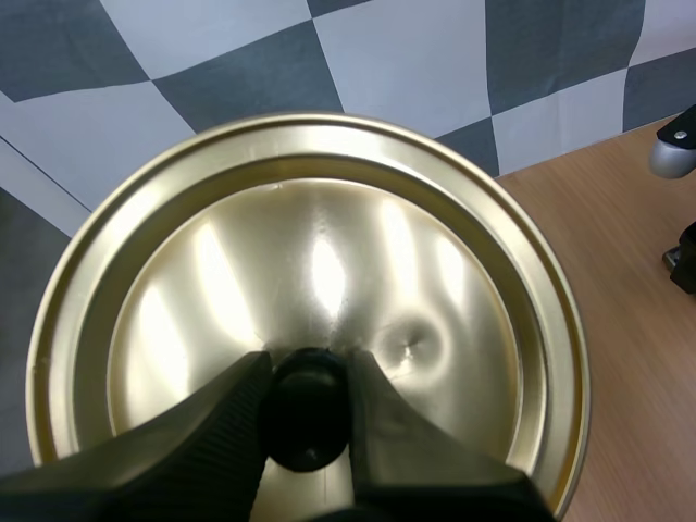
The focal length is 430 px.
Input: nearer the camera? the surface at (x=451, y=24) or the surface at (x=270, y=285)
A: the surface at (x=270, y=285) B: the surface at (x=451, y=24)
Output: A
Input: Quick one: depth of the surface at (x=614, y=36)?
A: 216 millimeters B: 432 millimeters C: 108 millimeters
Output: B
Input: Check which of the surface at (x=526, y=133) and the surface at (x=461, y=371) is farther from the camera.
A: the surface at (x=526, y=133) B: the surface at (x=461, y=371)
Output: A
Input: Give the depth of the surface at (x=4, y=322) relative to the camera.
A: 3038 millimeters B: 5501 millimeters C: 1678 millimeters D: 9958 millimeters
Output: C
Input: From where this photo was taken, how far away is the surface at (x=680, y=388)?
A: 209 millimeters B: 356 millimeters
Output: B
Input: Let me check the distance from the surface at (x=461, y=371) to the surface at (x=4, y=322).
A: 484 millimeters B: 2114 millimeters C: 1012 millimeters
Output: B
